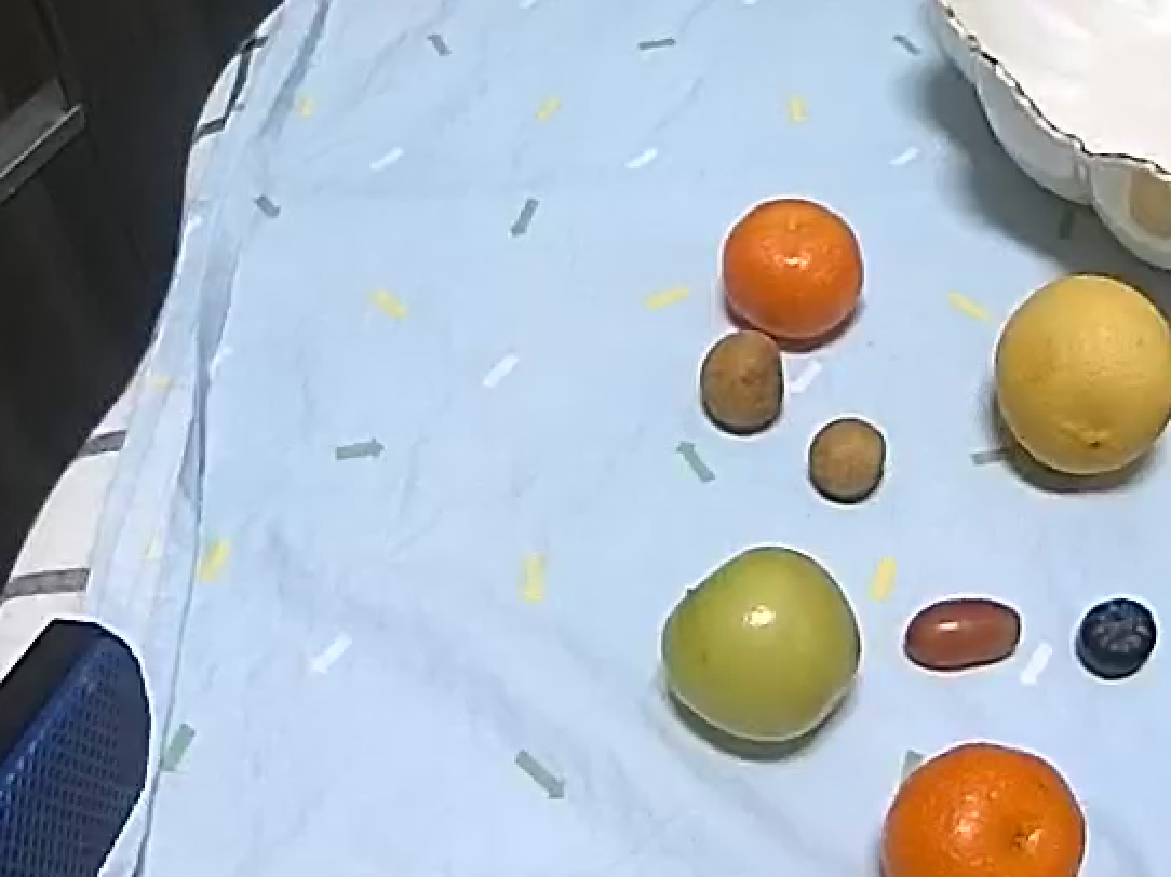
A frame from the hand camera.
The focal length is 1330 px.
**Question:** If sunlight bounced off a mirror at the blueberry and landed on the green apple, which way in the frame would the reflected light travel, left or right?
(A) left (B) right
**Answer:** A

**Question:** If the green apple tows the blueberry behind it, which way is the pair heading in the image, left or right?
(A) right (B) left
**Answer:** B

**Question:** If this picture were projected onto a screen, which side would the yellow citrus be on for the audience in front: left or right?
(A) right (B) left
**Answer:** A

**Question:** Swinging the camera to the right, is the yellow citrus lost from view later or earlier than the middle of the current shot?
(A) earlier (B) later
**Answer:** B

